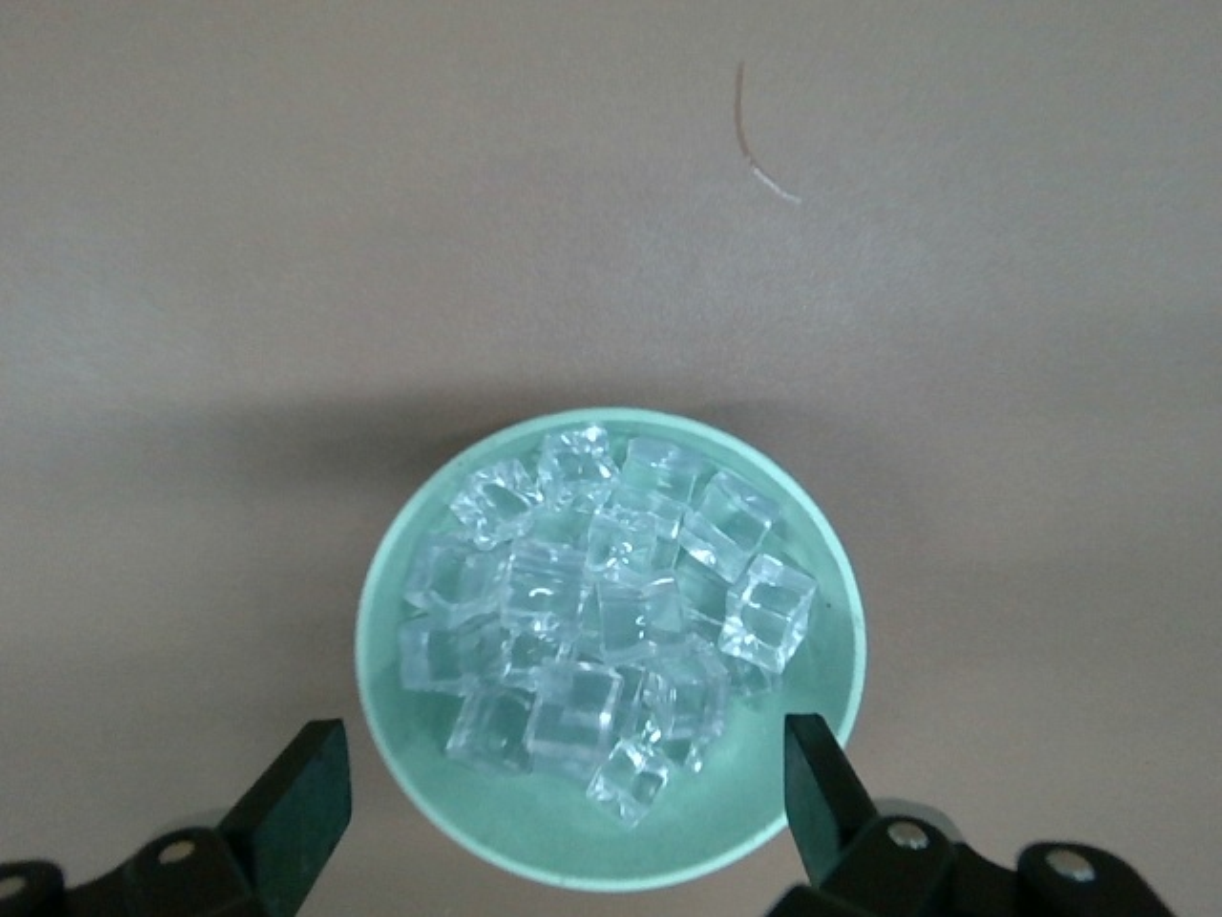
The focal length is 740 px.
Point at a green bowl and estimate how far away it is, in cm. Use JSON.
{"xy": [531, 826], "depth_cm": 21.5}
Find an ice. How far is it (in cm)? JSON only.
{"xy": [770, 600], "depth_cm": 21.1}
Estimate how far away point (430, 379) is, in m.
0.236
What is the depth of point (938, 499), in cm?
24.1
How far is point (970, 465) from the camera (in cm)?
24.0
